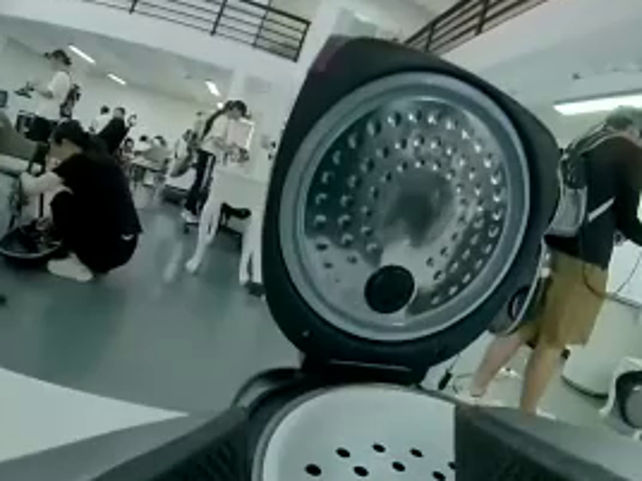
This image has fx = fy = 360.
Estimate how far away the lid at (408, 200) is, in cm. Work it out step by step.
Actual span ≈ 25.6 cm
Endpoints: (364, 361), (447, 64)
Span in pixels = √((447 - 364)² + (361 - 64)²) = 308 px
Distance = focal length · actual span / span in pixels = 360 · 25.6 / 308 = 29.9 cm
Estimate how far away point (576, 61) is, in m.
2.605
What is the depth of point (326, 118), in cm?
24.4
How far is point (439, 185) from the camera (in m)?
0.296
